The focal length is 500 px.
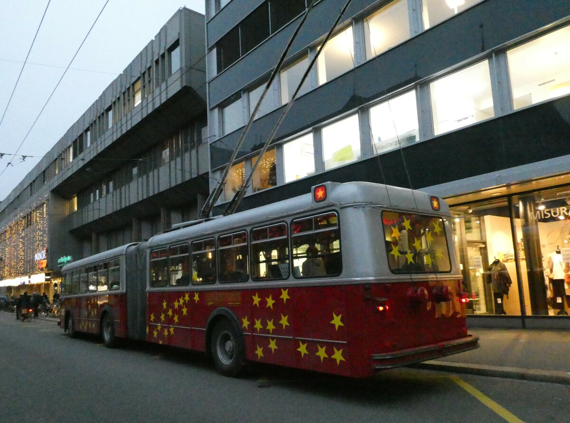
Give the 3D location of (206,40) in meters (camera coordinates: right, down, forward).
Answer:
(-3.65, -8.00, 23.36)

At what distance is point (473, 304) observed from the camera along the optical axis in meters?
13.4

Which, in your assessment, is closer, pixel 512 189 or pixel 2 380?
pixel 2 380

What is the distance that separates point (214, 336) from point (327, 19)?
11.6 metres

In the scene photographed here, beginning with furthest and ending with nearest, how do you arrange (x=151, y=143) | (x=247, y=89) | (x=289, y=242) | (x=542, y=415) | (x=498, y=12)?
(x=151, y=143) > (x=247, y=89) > (x=498, y=12) > (x=289, y=242) > (x=542, y=415)

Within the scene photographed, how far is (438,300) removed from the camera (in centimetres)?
706

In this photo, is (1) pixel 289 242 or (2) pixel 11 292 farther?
(2) pixel 11 292

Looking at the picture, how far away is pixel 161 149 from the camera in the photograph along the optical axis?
30781mm

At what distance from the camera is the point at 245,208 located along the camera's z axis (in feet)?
66.5

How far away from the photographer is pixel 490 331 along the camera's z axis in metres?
12.0

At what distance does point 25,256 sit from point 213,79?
144ft

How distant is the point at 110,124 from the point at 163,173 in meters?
8.73

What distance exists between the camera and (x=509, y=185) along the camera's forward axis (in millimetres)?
11508

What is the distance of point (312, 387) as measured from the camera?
7.65 m

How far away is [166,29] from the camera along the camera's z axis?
1088 inches

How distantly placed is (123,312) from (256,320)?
20.0 feet

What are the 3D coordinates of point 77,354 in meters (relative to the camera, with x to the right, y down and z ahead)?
(-5.12, 3.54, 12.35)

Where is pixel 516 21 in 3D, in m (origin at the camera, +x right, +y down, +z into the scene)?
(5.33, -4.39, 11.52)

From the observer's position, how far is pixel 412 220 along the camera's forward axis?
729 cm

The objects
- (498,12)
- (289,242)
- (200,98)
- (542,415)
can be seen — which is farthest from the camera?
(200,98)

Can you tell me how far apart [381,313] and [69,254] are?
46.3 meters

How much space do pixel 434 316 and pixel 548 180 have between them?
590 centimetres

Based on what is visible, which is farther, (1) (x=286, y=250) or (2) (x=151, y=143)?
(2) (x=151, y=143)
